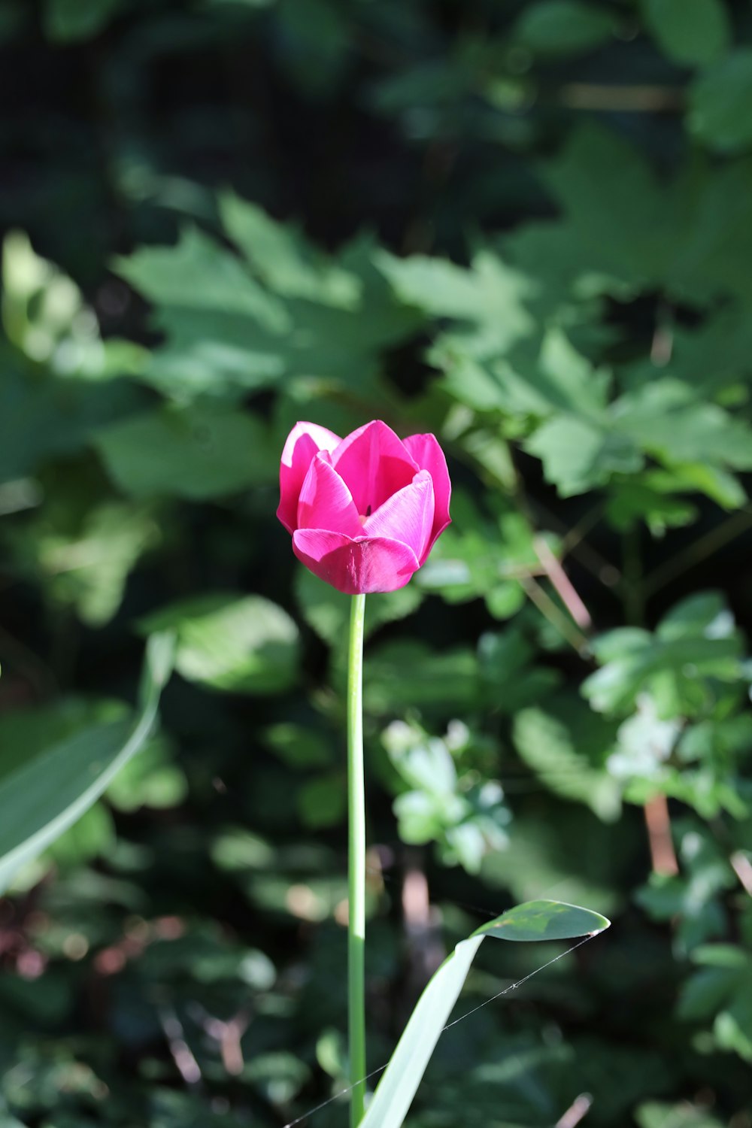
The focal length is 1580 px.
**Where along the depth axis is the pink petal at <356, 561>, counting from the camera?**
482mm

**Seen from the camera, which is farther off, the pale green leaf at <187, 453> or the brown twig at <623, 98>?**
The brown twig

